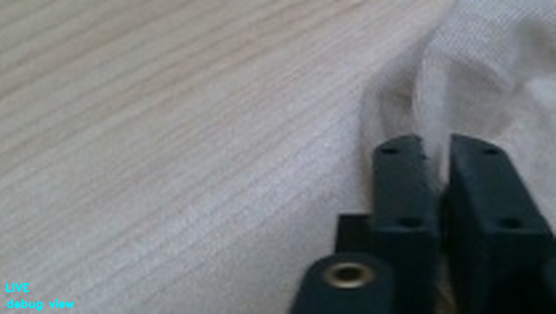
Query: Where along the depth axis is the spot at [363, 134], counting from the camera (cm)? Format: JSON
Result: {"result_cm": 13.7}
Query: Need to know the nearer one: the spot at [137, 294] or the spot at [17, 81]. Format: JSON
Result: {"result": "spot at [137, 294]"}
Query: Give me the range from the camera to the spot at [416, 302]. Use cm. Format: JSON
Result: {"result_cm": 7.5}
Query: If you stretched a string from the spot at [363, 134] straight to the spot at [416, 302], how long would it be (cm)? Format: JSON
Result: {"result_cm": 6.7}
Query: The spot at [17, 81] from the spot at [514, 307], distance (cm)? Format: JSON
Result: {"result_cm": 13.3}
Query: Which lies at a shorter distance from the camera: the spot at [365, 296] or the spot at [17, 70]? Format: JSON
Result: {"result": "spot at [365, 296]"}
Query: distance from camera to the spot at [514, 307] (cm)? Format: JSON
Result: {"result_cm": 7.3}
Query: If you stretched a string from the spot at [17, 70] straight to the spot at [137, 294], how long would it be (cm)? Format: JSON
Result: {"result_cm": 6.9}
